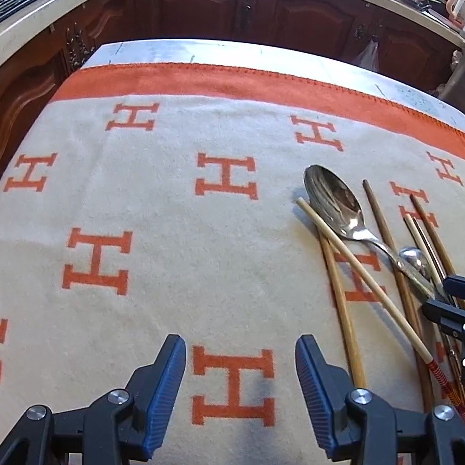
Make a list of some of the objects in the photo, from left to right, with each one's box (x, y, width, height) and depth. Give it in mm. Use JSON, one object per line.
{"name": "large metal spoon", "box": [304, 165, 131, 133], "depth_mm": 197}
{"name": "wooden chopstick", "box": [319, 233, 47, 156], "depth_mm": 166}
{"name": "clear plastic bag", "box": [354, 37, 25, 35], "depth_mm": 709}
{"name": "wooden chopstick", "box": [363, 180, 72, 232], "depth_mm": 185}
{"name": "small metal spoon", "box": [399, 247, 32, 34], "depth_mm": 203}

